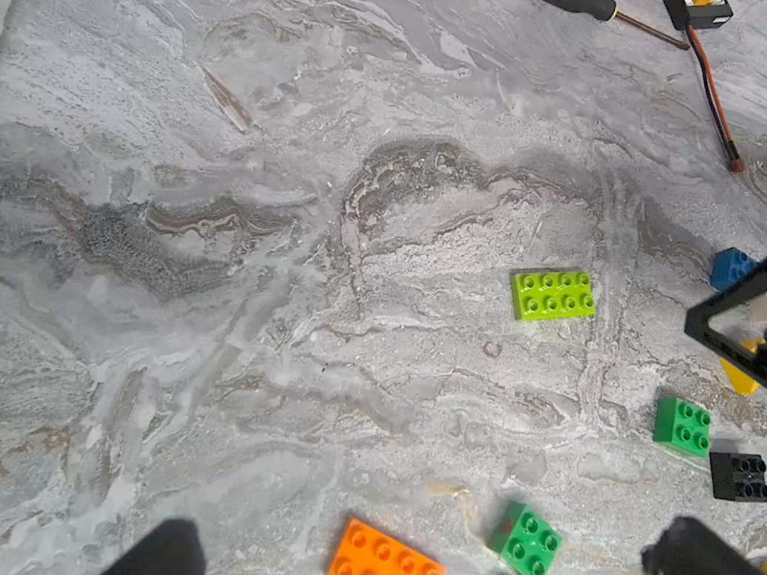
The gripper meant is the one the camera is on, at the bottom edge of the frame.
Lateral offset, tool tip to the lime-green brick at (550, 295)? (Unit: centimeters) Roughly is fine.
9 right

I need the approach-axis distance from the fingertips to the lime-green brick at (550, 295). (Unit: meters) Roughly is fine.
0.26

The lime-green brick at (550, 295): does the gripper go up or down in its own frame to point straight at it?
down

